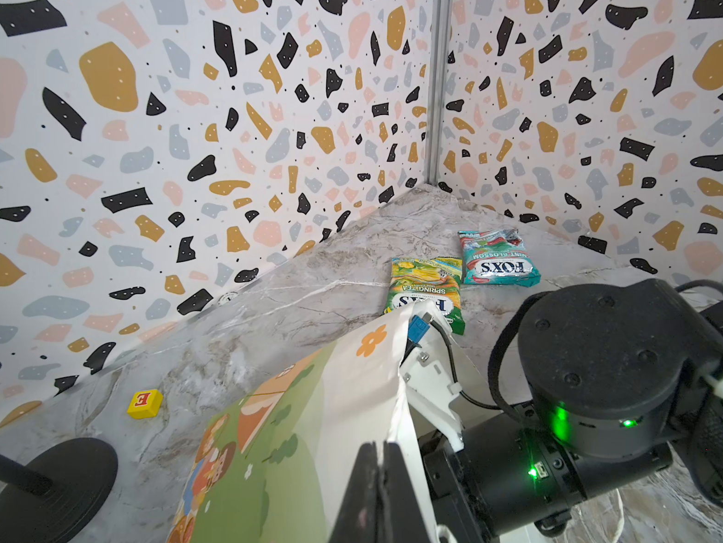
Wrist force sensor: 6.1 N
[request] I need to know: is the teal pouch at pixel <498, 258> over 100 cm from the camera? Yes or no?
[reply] No
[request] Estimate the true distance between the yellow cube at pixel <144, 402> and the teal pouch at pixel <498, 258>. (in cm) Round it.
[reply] 58 cm
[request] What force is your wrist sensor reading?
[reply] 6.1 N
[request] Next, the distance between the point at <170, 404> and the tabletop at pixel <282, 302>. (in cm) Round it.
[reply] 21 cm
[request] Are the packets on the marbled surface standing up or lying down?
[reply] They are lying down flat.
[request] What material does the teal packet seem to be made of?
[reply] Plastic
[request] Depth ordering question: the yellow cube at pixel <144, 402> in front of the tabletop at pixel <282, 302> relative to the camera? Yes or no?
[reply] Yes
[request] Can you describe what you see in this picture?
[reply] A black robot arm with green lights, a bag with a cartoon print, two candy packets and a small yellow cube are on a marbled surface in front of terrazzo-patterned walls.
